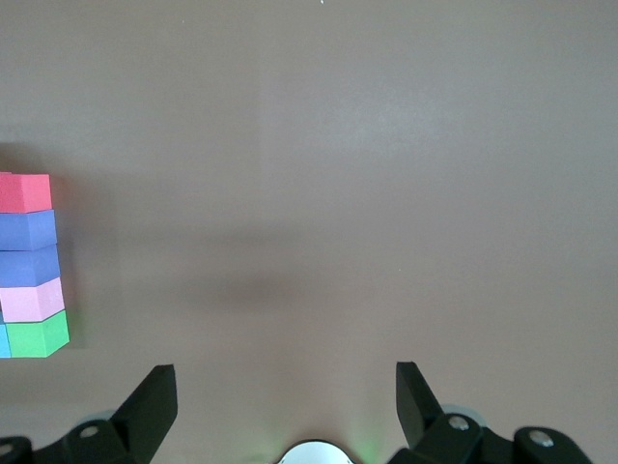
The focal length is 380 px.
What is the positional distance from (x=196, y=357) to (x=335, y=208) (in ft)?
1.22

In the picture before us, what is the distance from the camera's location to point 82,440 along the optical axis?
0.325 feet

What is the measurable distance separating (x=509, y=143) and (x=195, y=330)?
630 millimetres

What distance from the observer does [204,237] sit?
0.65 metres

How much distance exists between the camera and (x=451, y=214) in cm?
63.4

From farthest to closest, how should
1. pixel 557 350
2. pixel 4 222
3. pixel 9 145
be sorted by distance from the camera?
1. pixel 557 350
2. pixel 9 145
3. pixel 4 222

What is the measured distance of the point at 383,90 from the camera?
60.1 cm

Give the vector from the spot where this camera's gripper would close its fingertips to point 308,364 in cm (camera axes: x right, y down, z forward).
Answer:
(0.6, 18.1, 52.1)

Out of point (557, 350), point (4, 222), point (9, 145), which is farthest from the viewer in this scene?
point (557, 350)

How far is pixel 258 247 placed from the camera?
25.53 inches

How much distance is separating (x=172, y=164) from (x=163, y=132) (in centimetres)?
5.3

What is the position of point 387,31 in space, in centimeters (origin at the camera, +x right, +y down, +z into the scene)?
(12.1, -31.9, 58.6)

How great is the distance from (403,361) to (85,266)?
595 mm

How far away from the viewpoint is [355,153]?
24.38 inches

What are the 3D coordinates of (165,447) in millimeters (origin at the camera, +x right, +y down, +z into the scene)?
(-283, 415, 720)

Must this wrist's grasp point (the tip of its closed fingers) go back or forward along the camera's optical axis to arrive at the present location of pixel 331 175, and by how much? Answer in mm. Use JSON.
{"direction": "forward", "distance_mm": 462}

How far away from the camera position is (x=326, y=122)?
0.61 m

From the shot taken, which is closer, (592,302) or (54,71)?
(54,71)

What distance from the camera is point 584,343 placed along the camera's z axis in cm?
67.0

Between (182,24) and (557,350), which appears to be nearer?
(182,24)

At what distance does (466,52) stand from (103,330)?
78.6cm

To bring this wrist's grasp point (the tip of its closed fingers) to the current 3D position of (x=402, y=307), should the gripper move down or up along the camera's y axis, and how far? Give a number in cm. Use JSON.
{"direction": "down", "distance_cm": 7.2}

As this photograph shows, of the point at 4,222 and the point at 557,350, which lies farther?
the point at 557,350

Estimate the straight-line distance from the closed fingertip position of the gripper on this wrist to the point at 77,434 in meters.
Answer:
0.08

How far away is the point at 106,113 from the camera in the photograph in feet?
2.01

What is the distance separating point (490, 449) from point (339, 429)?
2.241 feet

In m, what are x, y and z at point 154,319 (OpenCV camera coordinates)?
(-0.283, 0.155, 0.674)
